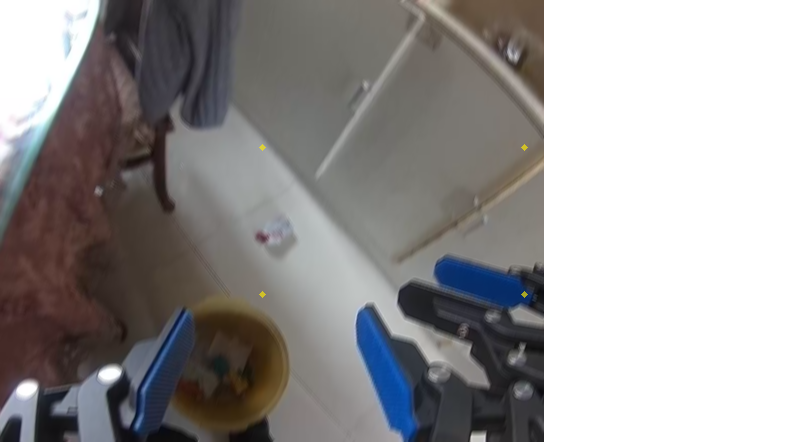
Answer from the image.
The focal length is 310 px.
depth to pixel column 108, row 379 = 7 cm.
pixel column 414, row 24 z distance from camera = 54 cm.
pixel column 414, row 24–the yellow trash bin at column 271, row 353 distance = 84 cm.
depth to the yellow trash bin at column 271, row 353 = 68 cm.
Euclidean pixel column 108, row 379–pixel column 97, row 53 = 38 cm.
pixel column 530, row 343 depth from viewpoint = 7 cm.
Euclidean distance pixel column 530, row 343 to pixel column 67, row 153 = 33 cm.
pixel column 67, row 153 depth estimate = 23 cm.
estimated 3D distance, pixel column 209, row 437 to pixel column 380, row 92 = 105 cm.
